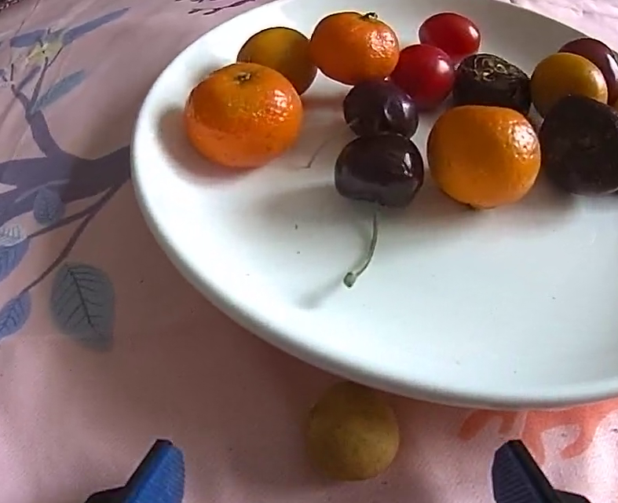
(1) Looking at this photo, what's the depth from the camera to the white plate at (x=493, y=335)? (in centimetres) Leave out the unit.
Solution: 13.8
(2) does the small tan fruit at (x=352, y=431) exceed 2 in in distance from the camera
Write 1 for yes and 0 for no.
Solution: 1
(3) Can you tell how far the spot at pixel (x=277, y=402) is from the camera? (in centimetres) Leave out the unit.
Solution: 13.5
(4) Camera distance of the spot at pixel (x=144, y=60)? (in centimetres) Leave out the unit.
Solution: 26.8
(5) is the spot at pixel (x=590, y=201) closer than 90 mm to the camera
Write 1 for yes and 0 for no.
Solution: 0
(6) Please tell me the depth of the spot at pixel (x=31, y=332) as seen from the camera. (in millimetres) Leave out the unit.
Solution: 153
